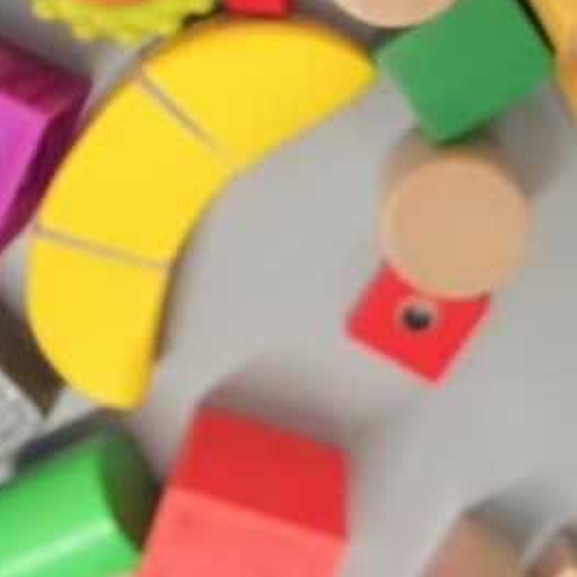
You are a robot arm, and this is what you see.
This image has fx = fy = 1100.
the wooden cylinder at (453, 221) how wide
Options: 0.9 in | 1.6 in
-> 1.6 in
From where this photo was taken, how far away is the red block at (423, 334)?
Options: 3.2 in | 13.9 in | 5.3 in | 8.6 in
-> 13.9 in
